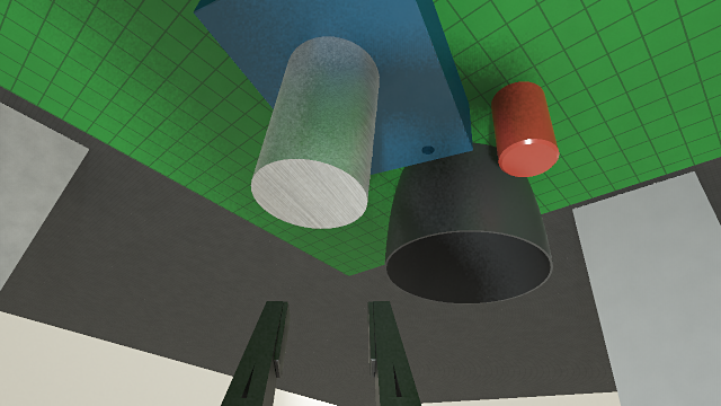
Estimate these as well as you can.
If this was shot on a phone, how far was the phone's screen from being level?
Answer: 55 deg
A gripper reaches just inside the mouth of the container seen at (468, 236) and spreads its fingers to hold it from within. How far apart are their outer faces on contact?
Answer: 10.0 cm
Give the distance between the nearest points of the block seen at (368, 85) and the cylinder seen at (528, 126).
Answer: 1.2 cm
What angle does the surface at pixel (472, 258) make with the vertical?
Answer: 5 deg
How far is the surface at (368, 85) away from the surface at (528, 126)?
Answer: 8.7 cm
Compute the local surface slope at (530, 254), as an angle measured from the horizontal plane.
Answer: 87 deg
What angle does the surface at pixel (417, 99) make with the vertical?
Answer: 90 deg
